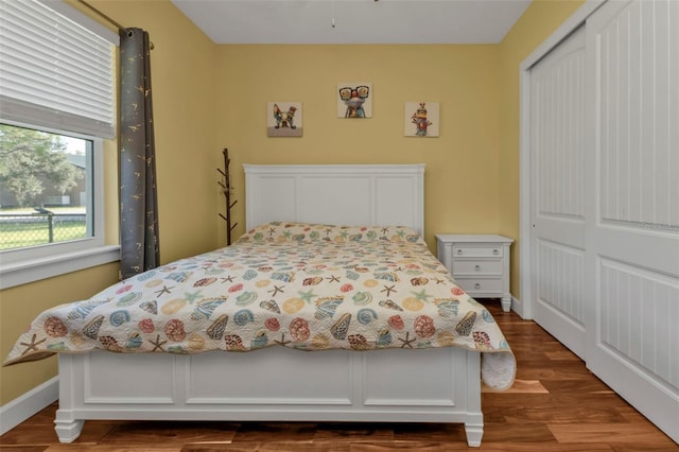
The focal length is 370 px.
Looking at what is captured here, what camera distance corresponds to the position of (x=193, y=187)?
10.4 feet

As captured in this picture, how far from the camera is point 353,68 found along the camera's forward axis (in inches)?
139

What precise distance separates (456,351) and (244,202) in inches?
106

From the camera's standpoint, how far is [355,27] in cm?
319

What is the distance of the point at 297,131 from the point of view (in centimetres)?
357

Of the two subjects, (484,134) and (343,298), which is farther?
(484,134)

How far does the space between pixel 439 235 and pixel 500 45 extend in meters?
1.87

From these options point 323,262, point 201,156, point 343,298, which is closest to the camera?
point 343,298

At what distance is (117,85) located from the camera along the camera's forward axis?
2215mm

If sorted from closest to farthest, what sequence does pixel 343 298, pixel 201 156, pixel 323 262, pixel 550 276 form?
pixel 343 298 < pixel 323 262 < pixel 550 276 < pixel 201 156

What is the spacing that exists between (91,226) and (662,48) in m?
3.00

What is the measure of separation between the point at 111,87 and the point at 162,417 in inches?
73.3

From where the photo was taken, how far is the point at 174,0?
280 cm

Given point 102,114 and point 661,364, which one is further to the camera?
point 102,114

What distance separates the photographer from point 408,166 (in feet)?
11.1

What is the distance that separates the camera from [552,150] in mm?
2588

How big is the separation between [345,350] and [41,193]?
1731 millimetres

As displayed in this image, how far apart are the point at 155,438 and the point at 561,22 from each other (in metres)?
3.20

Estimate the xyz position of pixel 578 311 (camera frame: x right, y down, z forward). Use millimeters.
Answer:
(1469, 524, 2266)

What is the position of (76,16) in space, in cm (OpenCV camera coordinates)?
(-137, -109, 192)

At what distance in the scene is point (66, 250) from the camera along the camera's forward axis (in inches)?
79.2

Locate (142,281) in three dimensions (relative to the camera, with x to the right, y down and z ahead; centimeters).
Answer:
(-91, 26, 170)
